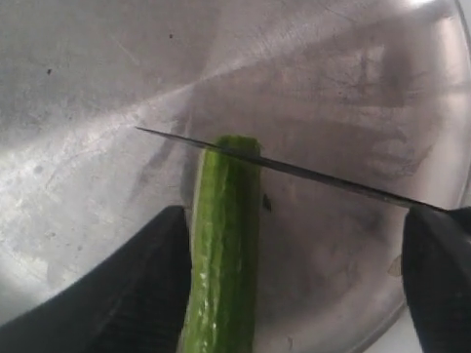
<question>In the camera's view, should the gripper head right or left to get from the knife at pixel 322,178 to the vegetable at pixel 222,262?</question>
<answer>Left</answer>
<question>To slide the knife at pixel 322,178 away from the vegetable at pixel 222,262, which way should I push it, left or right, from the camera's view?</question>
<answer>Right</answer>
